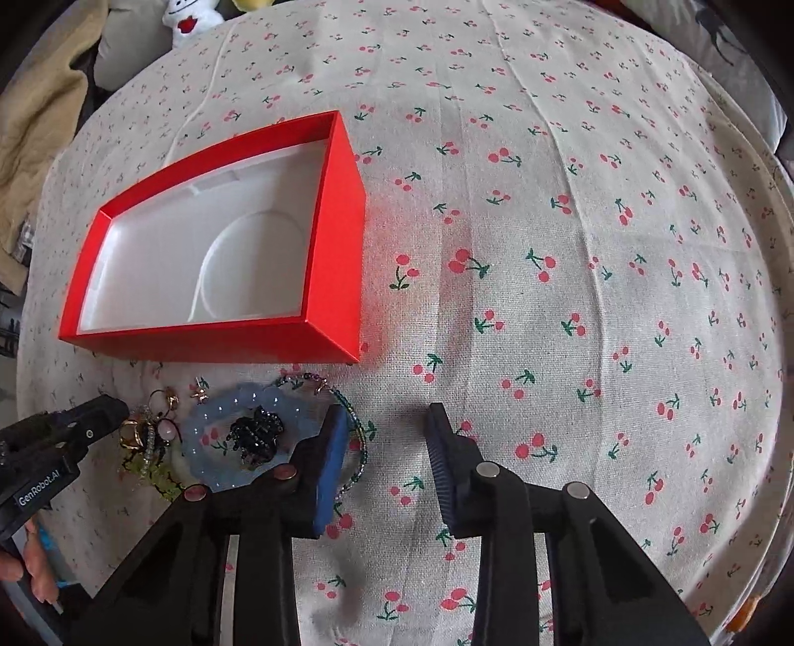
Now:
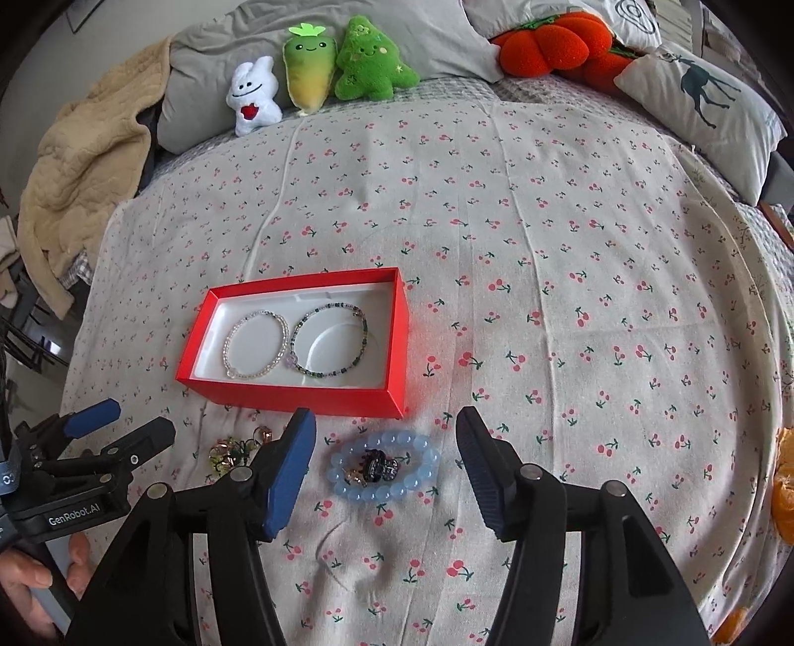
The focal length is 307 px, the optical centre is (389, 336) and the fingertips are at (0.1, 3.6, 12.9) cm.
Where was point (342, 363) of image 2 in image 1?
[250, 278]
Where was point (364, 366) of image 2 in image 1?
[286, 281]
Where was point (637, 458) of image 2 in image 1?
[699, 422]
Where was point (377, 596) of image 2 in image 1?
[343, 632]
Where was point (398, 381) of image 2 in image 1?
[342, 300]
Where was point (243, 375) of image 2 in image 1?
[129, 317]
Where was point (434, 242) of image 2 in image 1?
[403, 102]
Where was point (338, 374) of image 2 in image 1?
[243, 298]
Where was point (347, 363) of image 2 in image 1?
[257, 277]
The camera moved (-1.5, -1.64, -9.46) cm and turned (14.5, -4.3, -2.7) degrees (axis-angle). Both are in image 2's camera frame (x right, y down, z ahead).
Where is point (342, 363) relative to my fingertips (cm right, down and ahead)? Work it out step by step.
Same point in image 1: (250, 278)
Lens distortion: too large to triangulate
Estimated depth: about 20.5 cm
Right of the camera = (x - centre x) * depth / focal length = (342 - 389) * 20.5 / 307 = -3.1 cm
Down from the camera = (y - centre y) * depth / focal length = (363 - 336) * 20.5 / 307 = 1.8 cm
From the fingertips = (right, down, depth) - fingertips = (-3.1, 1.8, 20.5) - (0.1, 3.6, 12.9) = (-3.2, -1.8, 7.6) cm
Between the fingers? no
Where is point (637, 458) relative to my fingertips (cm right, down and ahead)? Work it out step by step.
Same point in image 1: (699, 422)
Lens distortion: too large to triangulate
Estimated depth: about 16.3 cm
Right of the camera: about 19.2 cm
Down from the camera: about 9.4 cm
From the fingertips = (right, down, depth) - fingertips = (19.2, 9.4, 16.3) - (0.1, 3.6, 12.9) = (19.1, 5.8, 3.4) cm
Between the fingers? no
